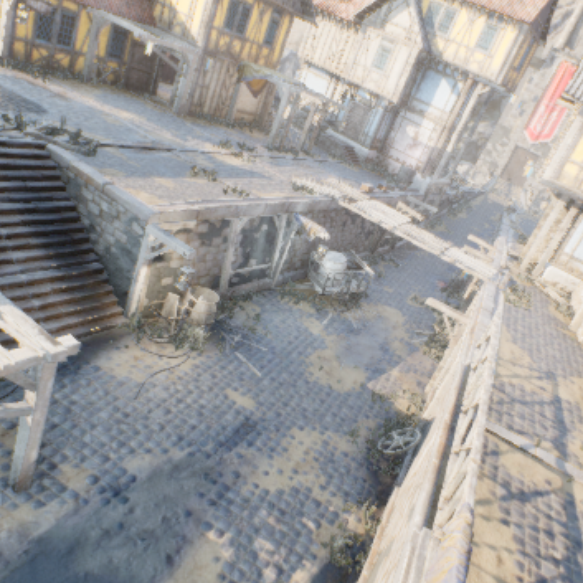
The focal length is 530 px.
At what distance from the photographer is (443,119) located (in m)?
29.7

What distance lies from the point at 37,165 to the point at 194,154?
20.6ft

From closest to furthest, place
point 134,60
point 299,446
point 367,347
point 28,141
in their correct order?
point 299,446, point 28,141, point 367,347, point 134,60

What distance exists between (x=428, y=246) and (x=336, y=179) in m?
7.20

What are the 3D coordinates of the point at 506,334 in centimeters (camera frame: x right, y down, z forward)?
(641, 127, 1513)

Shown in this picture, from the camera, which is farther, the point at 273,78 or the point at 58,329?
the point at 273,78

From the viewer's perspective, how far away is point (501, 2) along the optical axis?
87.3 feet

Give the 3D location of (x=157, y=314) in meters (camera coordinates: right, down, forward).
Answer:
(-3.43, 0.62, 14.20)

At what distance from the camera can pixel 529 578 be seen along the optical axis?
6.93m

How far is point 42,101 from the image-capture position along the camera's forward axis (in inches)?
735

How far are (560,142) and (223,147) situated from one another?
1348 centimetres

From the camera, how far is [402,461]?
13622 millimetres

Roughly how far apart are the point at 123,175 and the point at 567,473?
1322cm

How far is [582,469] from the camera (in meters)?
9.91

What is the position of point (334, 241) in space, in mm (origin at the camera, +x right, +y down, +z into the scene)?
(2002, -2199, 23546)

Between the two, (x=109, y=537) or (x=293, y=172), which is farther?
(x=293, y=172)

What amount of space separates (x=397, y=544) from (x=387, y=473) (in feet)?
15.0

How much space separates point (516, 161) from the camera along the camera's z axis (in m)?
59.5

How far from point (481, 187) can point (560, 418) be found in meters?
36.0

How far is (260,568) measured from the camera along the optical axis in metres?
9.56

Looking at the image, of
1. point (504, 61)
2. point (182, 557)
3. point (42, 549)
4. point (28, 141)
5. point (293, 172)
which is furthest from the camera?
point (504, 61)

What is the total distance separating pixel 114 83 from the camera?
25084mm

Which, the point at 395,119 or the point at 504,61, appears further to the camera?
the point at 395,119
